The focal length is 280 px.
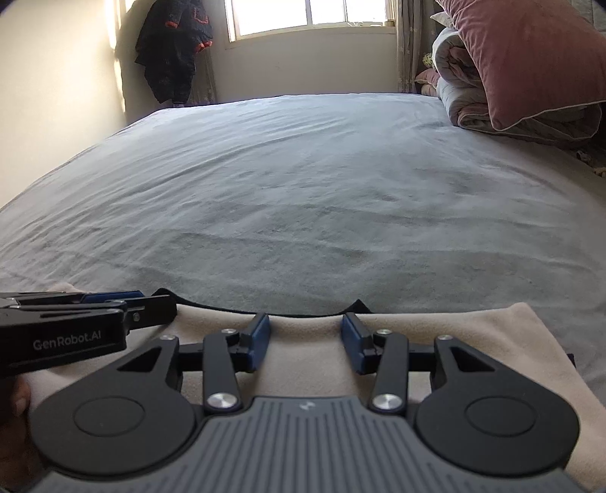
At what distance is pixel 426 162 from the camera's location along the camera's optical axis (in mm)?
371

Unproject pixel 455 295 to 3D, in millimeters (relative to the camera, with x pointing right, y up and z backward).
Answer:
(107, -31, -178)

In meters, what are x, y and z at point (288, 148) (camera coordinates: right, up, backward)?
(-0.029, 0.179, -0.467)

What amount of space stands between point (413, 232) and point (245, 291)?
0.507 feet

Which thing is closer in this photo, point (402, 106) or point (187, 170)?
point (187, 170)

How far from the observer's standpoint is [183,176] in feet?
1.371

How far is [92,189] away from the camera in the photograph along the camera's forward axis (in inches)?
18.12

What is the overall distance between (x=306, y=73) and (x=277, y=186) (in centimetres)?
213.2

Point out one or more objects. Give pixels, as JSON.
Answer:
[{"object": "black garment", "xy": [359, 307]}]

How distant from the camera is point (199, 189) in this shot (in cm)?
36.4

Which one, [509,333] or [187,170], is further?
[187,170]

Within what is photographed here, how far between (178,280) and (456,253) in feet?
0.767

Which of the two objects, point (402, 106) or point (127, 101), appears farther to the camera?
point (127, 101)

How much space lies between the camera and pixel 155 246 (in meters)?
0.263

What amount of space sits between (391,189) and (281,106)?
0.764 metres

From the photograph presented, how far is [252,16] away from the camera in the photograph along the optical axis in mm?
1801

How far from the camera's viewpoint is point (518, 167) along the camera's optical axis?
1.141ft

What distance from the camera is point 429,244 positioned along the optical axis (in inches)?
8.86
